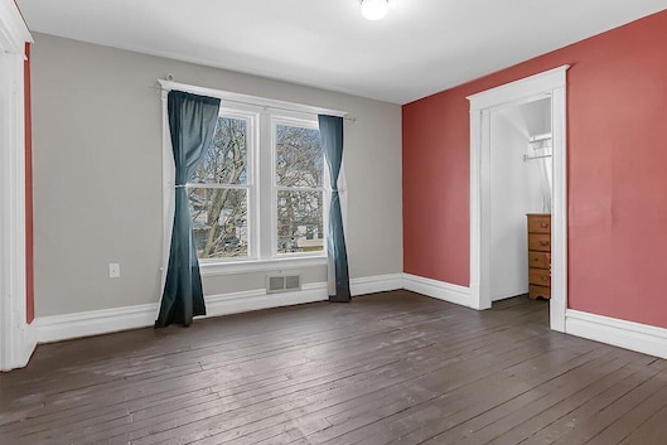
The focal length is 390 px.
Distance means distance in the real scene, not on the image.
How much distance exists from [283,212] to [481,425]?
308 cm

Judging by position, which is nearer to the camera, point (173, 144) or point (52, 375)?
point (52, 375)

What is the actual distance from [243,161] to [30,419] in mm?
2751

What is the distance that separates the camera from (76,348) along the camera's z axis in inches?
125

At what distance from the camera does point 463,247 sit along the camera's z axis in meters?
4.38

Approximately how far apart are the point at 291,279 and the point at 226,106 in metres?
1.97

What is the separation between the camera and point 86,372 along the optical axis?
2.72 m

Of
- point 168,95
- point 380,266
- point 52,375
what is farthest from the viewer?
point 380,266

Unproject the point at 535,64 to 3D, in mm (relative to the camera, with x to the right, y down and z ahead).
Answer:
(1893, -1477, 3517)

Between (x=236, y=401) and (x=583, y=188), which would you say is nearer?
(x=236, y=401)

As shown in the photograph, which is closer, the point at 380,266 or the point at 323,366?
the point at 323,366

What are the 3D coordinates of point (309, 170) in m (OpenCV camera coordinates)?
(-0.27, -0.62, 4.64)

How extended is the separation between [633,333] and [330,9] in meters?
3.31

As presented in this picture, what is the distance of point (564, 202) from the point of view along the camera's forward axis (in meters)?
3.29

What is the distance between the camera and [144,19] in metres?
3.00

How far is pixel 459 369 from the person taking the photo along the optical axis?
2.61 m

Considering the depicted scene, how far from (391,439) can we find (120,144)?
10.7 ft

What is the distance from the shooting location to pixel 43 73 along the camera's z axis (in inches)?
129

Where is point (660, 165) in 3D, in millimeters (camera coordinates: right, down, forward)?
(2359, -410, 2670)

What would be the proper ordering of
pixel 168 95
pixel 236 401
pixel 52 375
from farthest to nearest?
pixel 168 95 > pixel 52 375 > pixel 236 401

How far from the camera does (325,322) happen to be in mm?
3791

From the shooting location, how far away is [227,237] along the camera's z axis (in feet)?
13.7

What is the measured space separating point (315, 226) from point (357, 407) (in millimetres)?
2757
